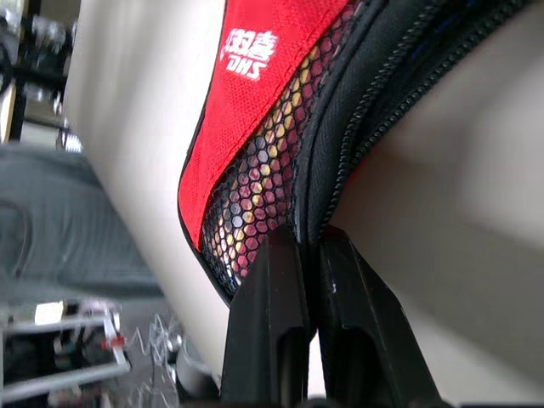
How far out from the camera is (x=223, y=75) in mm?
124

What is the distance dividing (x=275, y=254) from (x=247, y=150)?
0.044 m

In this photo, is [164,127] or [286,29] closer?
[286,29]

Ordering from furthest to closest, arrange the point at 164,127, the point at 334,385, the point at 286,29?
the point at 164,127 → the point at 286,29 → the point at 334,385

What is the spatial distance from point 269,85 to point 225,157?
2.9cm

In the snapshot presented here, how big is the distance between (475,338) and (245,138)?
87 millimetres

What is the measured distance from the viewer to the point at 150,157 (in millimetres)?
271

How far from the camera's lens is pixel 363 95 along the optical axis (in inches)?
3.12

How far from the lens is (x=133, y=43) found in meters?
0.320

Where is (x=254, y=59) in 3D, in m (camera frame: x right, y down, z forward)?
(-0.004, -0.047, 0.109)

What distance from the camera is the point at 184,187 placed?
145 millimetres

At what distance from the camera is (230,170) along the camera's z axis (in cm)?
11.5

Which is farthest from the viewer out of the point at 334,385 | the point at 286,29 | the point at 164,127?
the point at 164,127

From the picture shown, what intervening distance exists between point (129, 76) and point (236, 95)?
0.258m

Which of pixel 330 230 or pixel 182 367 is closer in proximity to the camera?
pixel 330 230

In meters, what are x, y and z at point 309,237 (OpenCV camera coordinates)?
(0.010, 0.008, 0.081)

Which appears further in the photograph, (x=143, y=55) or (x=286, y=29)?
(x=143, y=55)

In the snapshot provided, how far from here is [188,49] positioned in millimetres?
233

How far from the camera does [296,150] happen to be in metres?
0.093

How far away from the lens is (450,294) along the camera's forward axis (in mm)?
91

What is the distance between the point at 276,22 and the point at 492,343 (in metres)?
0.108

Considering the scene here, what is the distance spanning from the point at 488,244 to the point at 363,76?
53 mm

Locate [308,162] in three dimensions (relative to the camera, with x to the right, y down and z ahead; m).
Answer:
(0.010, -0.010, 0.084)
